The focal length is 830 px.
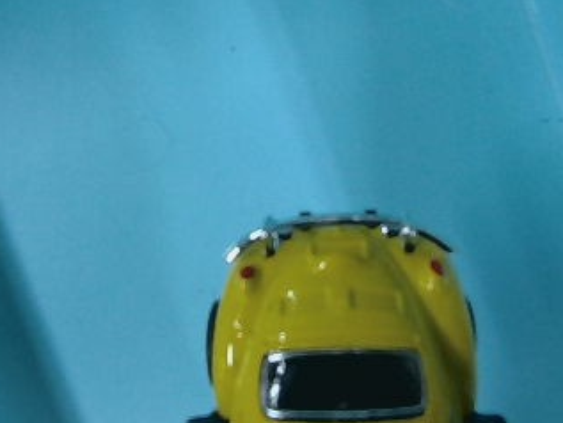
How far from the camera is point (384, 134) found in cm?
22.9

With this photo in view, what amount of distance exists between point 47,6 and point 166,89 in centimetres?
4.2

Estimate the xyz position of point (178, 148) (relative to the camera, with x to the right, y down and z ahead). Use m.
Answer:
(-0.029, -0.018, 0.235)

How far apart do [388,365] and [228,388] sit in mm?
31

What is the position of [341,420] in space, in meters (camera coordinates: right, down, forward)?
(0.009, 0.033, 0.131)

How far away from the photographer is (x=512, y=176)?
0.228 meters

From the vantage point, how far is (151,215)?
0.784ft

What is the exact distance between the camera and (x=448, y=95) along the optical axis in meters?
0.226

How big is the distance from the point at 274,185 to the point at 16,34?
0.281ft

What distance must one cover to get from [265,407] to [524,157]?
12.4 centimetres

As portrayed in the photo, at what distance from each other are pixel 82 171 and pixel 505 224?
0.397 ft

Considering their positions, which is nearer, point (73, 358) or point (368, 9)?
point (368, 9)

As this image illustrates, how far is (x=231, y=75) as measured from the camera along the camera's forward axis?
0.231 meters

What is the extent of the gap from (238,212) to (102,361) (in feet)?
0.199

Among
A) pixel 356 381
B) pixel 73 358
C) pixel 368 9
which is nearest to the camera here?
pixel 356 381

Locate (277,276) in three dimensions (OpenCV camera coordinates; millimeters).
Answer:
(-1, 11, 148)

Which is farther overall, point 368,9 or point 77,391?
point 77,391

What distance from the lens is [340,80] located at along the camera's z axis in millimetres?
228

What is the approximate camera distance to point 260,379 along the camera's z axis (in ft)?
0.447

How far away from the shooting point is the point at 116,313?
0.801 ft

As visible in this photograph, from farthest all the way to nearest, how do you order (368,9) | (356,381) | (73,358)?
(73,358) → (368,9) → (356,381)

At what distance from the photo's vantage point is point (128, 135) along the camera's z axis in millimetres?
236

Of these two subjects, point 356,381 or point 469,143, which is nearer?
point 356,381
